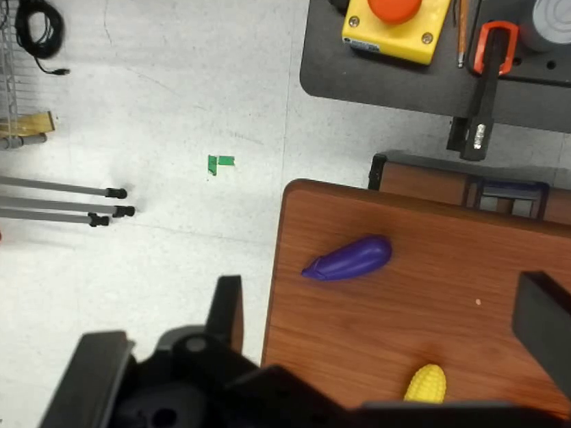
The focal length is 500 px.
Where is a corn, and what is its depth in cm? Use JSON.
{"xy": [428, 384], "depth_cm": 46.2}
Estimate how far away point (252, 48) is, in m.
1.236
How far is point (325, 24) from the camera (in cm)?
45.1
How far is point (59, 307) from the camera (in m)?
1.626
